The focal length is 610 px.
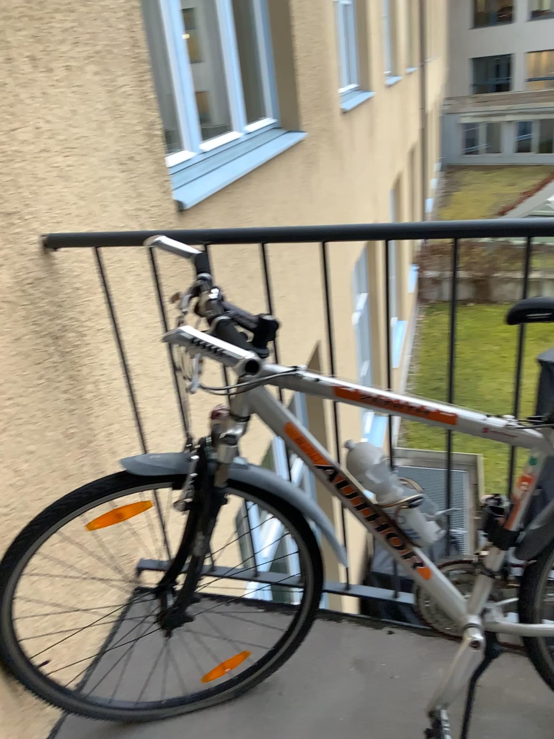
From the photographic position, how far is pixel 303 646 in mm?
1505

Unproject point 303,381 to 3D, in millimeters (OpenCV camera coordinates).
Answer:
(47, 34, 1060)

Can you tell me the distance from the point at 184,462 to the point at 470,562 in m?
0.61

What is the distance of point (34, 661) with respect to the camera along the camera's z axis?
1309mm

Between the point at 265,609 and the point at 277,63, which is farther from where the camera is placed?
the point at 277,63

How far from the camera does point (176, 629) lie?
5.18 feet

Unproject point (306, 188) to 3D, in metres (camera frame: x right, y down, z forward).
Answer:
(0.18, -1.03, 3.65)

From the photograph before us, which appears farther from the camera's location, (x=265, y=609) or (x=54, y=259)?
(x=265, y=609)

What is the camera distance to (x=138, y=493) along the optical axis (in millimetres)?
1611

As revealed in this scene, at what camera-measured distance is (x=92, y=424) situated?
61.3 inches

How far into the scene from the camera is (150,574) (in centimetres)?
130

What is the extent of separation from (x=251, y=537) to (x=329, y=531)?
0.19 m

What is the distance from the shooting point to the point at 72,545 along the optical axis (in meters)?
1.48

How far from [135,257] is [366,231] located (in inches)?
33.2

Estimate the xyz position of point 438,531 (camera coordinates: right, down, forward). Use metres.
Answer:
(0.30, 0.32, 1.14)

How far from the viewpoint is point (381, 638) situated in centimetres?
152

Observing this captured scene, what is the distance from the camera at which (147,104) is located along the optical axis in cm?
176

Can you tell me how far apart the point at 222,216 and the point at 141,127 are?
2.72 ft

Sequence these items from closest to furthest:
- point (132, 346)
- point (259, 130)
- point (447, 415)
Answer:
point (447, 415), point (132, 346), point (259, 130)

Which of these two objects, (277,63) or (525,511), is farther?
(277,63)

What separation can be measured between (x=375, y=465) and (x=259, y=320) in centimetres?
34

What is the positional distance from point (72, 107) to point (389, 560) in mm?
1261

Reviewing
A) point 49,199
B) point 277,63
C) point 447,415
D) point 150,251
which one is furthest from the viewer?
point 277,63
